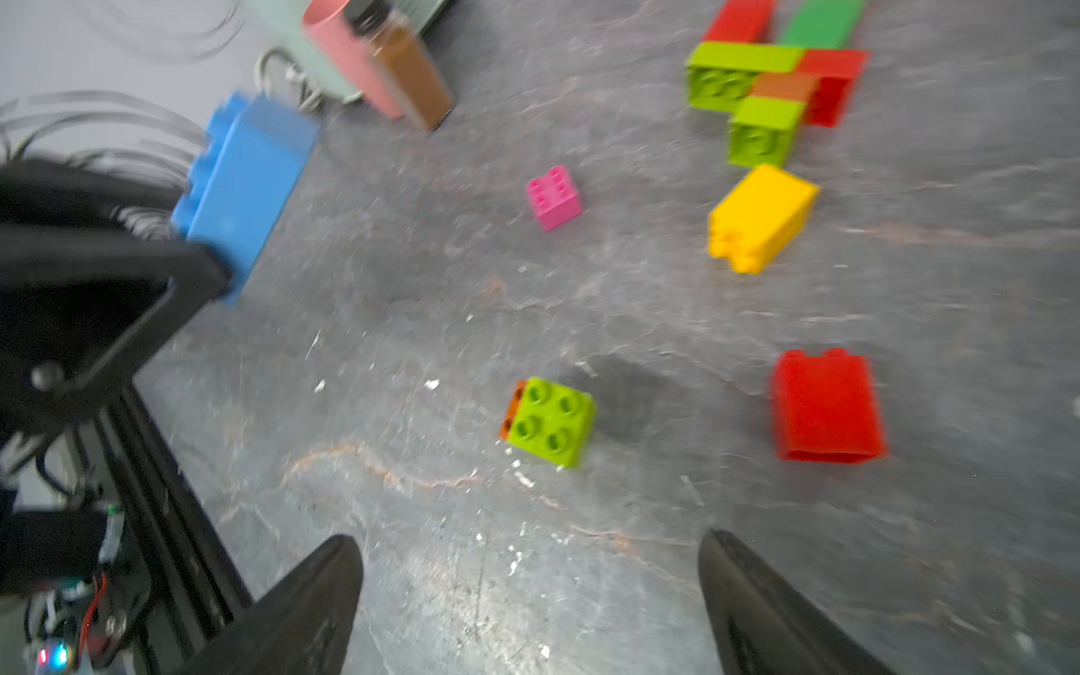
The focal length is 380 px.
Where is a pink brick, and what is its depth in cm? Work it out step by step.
Position in the image: (553, 193)
Edges: (542, 176), (566, 221)
Size in the image = √((566 − 542)² + (221 − 176)²) = 51 px
Actual size ≈ 3.7 cm
Depth = focal length × actual size / size in the image = 380 × 3.7 / 51 = 27.6 cm
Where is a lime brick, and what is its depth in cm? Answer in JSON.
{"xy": [557, 411], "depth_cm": 17.2}
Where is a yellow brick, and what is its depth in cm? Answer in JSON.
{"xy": [755, 221], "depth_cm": 19.8}
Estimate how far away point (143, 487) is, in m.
0.364
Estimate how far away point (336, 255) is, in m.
0.384
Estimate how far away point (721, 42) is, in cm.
24.9
